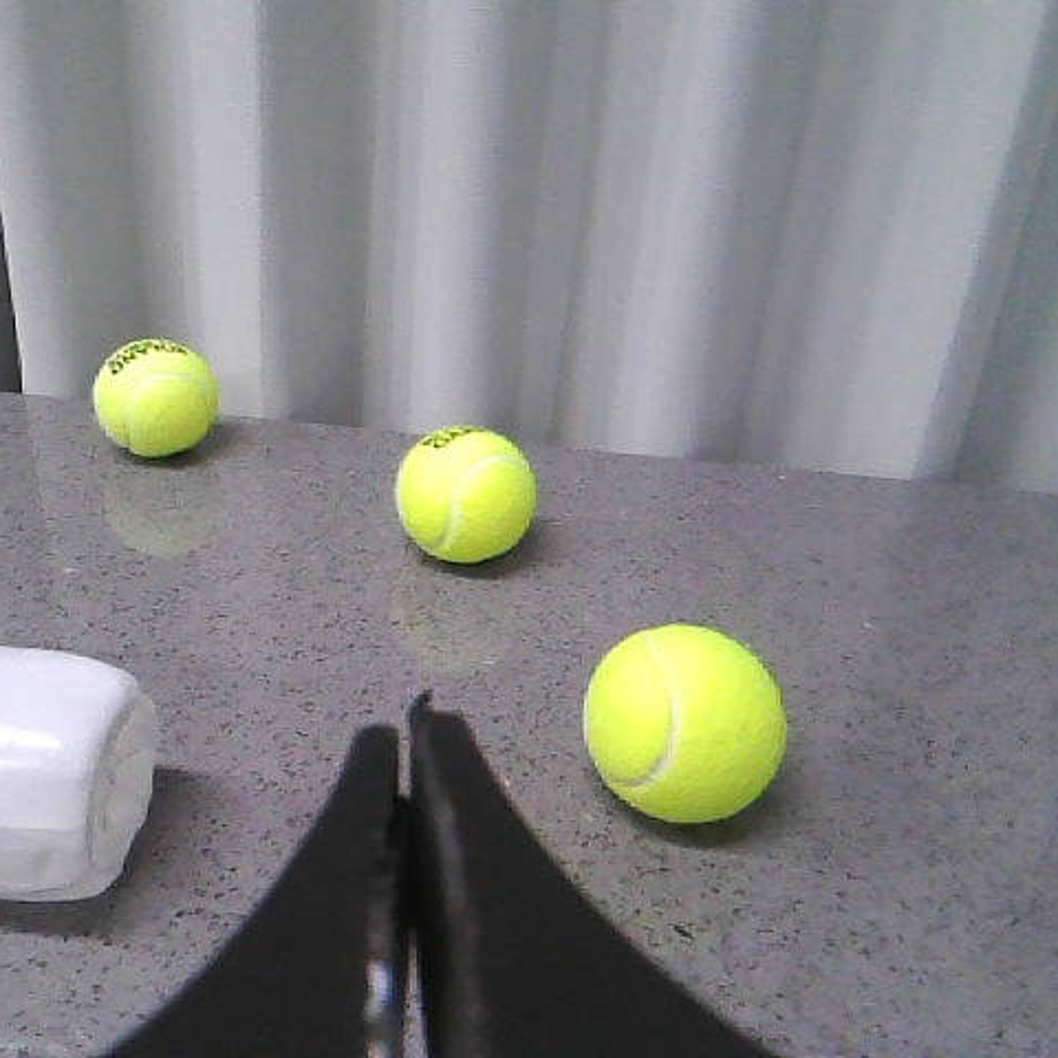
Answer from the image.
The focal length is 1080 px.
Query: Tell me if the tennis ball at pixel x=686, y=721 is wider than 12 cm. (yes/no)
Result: No.
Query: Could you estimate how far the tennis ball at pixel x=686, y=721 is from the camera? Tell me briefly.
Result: Roughly 34.9 cm.
